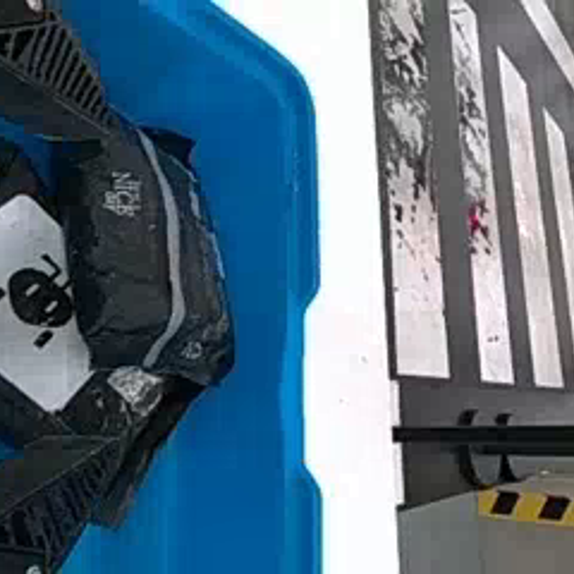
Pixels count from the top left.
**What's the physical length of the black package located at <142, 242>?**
About 10.5 cm.

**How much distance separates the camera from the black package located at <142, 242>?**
The depth is 20.5 cm.

